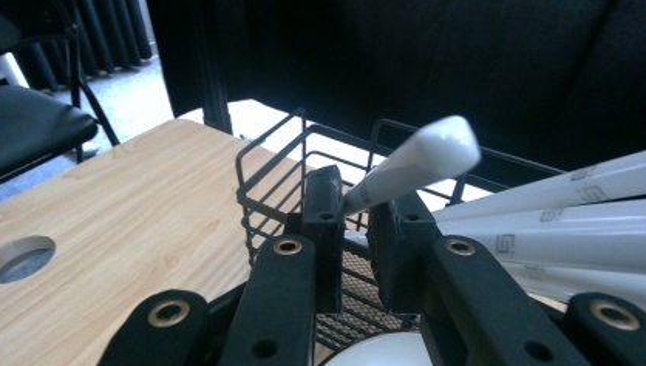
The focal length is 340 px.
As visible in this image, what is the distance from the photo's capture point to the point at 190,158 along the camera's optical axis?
15.90 inches

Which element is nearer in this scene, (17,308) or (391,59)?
(17,308)

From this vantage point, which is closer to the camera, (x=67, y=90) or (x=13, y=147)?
(x=13, y=147)

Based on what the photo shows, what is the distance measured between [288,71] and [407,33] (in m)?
0.49

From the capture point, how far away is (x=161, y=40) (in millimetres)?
1152

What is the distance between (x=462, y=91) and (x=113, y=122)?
1.55 meters

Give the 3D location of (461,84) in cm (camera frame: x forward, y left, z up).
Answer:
(101.7, -42.0, 30.0)

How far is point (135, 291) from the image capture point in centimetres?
26.4

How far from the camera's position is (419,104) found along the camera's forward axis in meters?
1.11

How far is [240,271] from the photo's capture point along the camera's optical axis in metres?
0.29

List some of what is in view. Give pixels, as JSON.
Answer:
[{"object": "white spoon", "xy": [418, 162]}]

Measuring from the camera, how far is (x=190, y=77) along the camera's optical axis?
1277mm

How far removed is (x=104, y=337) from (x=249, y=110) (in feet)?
4.89

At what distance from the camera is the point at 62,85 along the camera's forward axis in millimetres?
1792

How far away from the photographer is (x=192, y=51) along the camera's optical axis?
1.22 meters

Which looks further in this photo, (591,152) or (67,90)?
(67,90)

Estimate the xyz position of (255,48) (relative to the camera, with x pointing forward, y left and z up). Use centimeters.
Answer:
(135.3, 27.2, 54.3)

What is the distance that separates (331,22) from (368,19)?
0.14 meters
